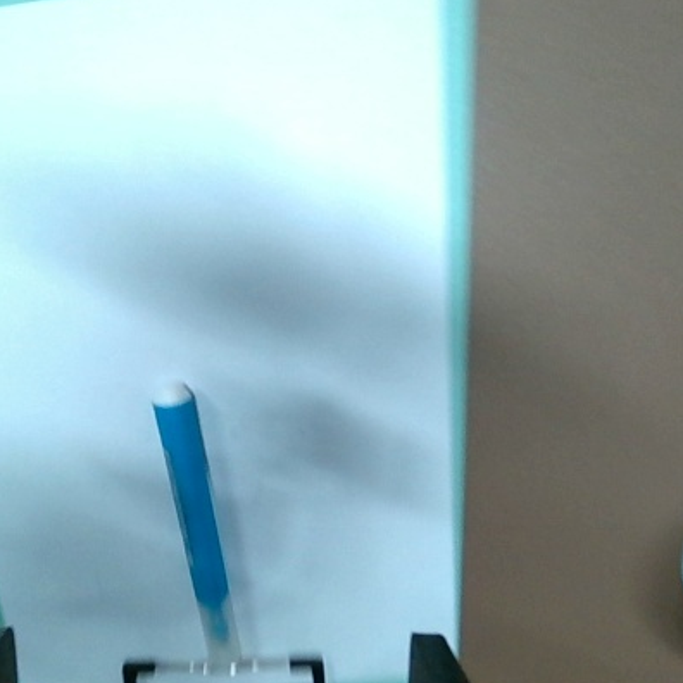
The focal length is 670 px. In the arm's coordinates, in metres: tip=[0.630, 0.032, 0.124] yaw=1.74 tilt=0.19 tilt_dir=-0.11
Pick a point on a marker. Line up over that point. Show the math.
Marker: at (194, 507)
Spot straight below the gripper: (249, 459)
Offset right in the picture ≈ -0.023 m
Offset up in the picture ≈ -0.016 m
Picture right, in the arm's axes = (cos(yaw), sin(yaw)) = (cos(1.74), sin(1.74)) = (-0.168, 0.986)
Picture up, in the arm's axes = (-sin(yaw), cos(yaw)) = (-0.986, -0.168)
Move = offset right × picture right + offset up × picture up = -0.023 × (-0.168, 0.986) + (-0.016) × (-0.986, -0.168) = (0.020, -0.020) m
Goal = tip + move = (0.630, 0.032) + (0.020, -0.020) = (0.650, 0.012) m
Length of the move = √(0.020² + (-0.020)²) = 0.028 m
Lined up before moving (within 0.02 m)? 0.028 ≥ 0.02, so no
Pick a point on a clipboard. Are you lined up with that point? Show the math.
Clipboard: at (225, 250)
Spot straight below the gripper: (249, 459)
Offset right in the picture ≈ -0.009 m
Offset up in the picture ≈ 0.087 m
Picture right, in the arm's axes = (cos(yaw), sin(yaw)) = (cos(1.74), sin(1.74)) = (-0.168, 0.986)
Picture up, in the arm's axes = (-sin(yaw), cos(yaw)) = (-0.986, -0.168)
Move = offset right × picture right + offset up × picture up = -0.009 × (-0.168, 0.986) + 0.087 × (-0.986, -0.168) = (-0.084, -0.023) m
Goal = tip + move = (0.630, 0.032) + (-0.084, -0.023) = (0.546, 0.009) m
Length of the move = √((-0.084)² + (-0.023)²) = 0.087 m
Lined up (within 0.02 m)? 0.087 ≥ 0.02, so no
